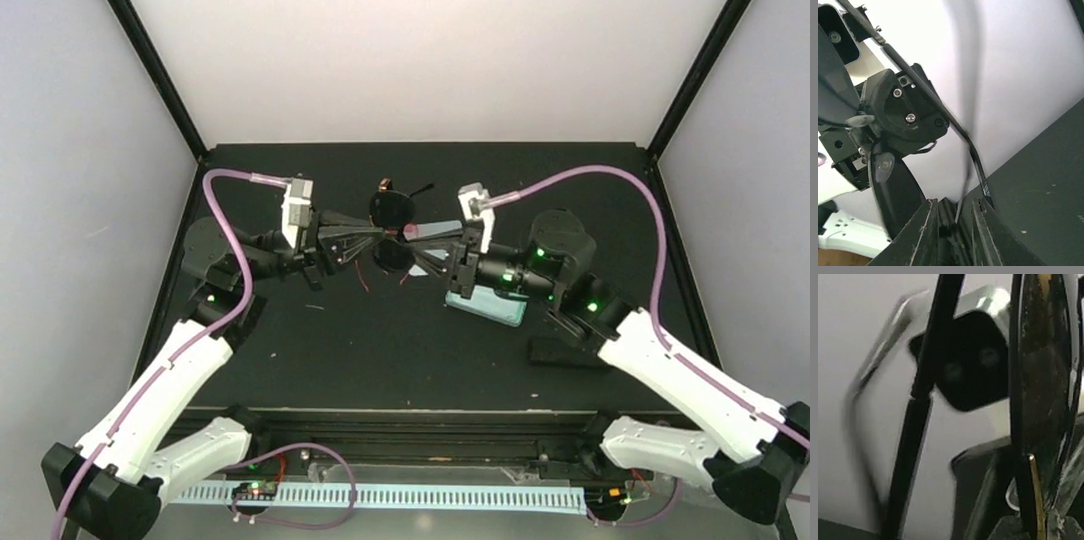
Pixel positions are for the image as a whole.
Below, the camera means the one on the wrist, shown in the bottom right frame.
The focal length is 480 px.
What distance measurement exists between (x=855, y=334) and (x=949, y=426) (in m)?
0.208

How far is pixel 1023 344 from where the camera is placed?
9.4 cm

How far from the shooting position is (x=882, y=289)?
763 mm

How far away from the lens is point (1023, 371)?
0.093 meters

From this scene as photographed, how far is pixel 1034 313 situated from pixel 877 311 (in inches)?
27.67

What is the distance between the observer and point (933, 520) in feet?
2.721

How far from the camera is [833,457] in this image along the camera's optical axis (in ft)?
2.784

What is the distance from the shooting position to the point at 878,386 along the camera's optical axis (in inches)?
31.75

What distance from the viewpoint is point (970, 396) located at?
0.201 metres

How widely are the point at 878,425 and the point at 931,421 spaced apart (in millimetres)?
91

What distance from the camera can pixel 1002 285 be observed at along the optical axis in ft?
2.348

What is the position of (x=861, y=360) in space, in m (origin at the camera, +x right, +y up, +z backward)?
(-0.139, 0.075, -0.799)

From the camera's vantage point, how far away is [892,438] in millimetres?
823

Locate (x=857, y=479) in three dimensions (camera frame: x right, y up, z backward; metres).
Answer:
(-0.150, -0.118, -0.848)

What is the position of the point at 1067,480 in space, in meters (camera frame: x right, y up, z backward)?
(0.042, -0.027, -0.172)

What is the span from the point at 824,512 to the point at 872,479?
4.04 inches
